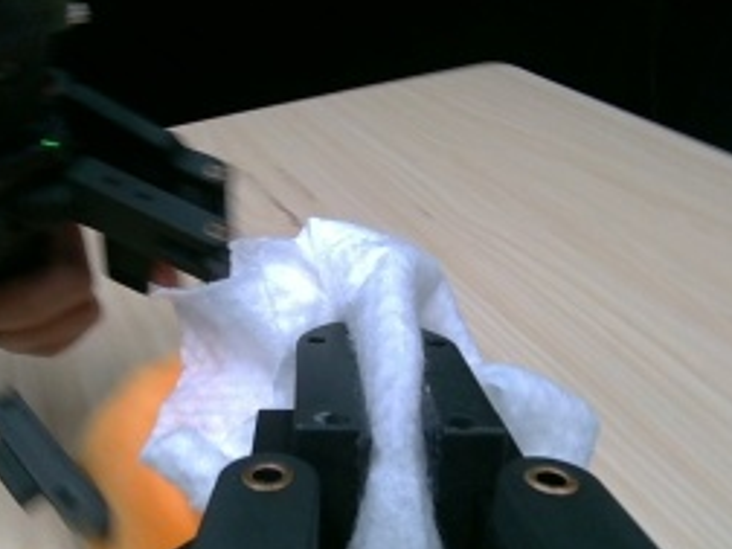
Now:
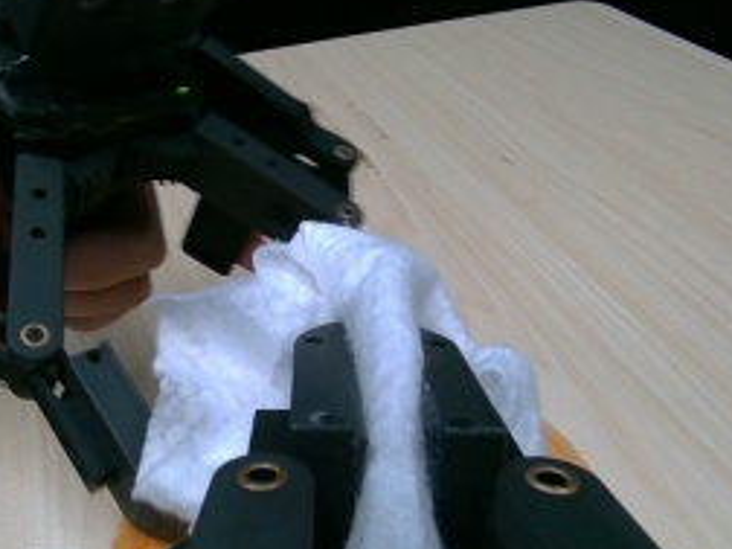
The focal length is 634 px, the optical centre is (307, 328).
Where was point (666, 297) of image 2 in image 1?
[572, 331]
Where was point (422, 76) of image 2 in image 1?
[347, 139]
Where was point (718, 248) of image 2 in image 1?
[618, 282]
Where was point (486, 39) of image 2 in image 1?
[406, 102]
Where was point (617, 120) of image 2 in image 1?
[525, 171]
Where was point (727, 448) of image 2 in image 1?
[629, 466]
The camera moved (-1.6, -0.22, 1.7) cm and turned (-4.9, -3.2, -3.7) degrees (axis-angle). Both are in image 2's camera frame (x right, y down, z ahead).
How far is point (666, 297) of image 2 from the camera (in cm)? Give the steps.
Match in image 1: (572, 331)
Lens distortion: small
Without the rotation = (572, 331) rotated by (4.9, 3.2, 3.7) degrees = (616, 295)
Parallax in x = 616 - 666 = -50 px
Pixels from centre = 616 - 307 = 309 px
Depth = (focal length · move right - pixels from centre · move ahead) / parallax = (634 · (-1.6) - 309 · 1.7) / (-50) = (-1014.4 - 525.3) / (-50) = -1539.7 / (-50) = 30.8 cm
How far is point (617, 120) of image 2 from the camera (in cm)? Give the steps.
Match in image 1: (525, 171)
Lens distortion: small
Without the rotation = (525, 171) rotated by (4.9, 3.2, 3.7) degrees = (583, 124)
Parallax in x = 583 - 617 = -34 px
Pixels from centre = 583 - 307 = 276 px
Depth = (focal length · move right - pixels from centre · move ahead) / parallax = (634 · (-1.6) - 276 · 1.7) / (-34) = (-1014.4 - 469.2) / (-34) = -1483.6 / (-34) = 43.6 cm
